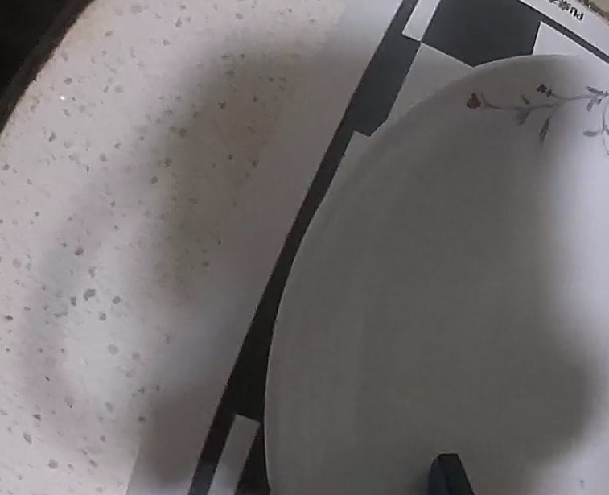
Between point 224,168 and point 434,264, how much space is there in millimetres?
87

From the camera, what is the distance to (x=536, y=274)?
0.394ft

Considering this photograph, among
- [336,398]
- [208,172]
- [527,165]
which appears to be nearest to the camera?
[336,398]

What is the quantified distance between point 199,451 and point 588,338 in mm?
123

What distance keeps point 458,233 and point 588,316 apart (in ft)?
0.161

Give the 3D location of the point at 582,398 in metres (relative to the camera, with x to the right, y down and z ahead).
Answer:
(0.077, 0.040, 0.117)

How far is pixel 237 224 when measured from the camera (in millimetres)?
163

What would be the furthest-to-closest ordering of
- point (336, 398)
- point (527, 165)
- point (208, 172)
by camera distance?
point (208, 172), point (527, 165), point (336, 398)

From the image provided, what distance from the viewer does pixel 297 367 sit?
0.095 m

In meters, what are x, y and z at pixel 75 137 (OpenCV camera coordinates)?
(-0.085, -0.044, 0.167)

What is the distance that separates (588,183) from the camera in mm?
122

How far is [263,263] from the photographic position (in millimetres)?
160

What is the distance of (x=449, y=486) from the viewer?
88 mm

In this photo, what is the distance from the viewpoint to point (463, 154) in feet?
0.367

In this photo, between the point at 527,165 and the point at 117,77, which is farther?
the point at 117,77

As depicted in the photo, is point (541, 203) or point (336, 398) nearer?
point (336, 398)

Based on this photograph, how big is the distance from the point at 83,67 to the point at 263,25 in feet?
0.239

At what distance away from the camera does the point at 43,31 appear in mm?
169

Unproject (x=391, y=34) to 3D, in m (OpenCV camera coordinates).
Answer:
(0.033, -0.089, 0.188)

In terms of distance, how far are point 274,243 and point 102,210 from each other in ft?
0.202

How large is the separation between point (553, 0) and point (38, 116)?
0.236 m

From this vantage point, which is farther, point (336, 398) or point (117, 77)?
point (117, 77)

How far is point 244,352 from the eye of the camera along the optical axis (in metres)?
0.152
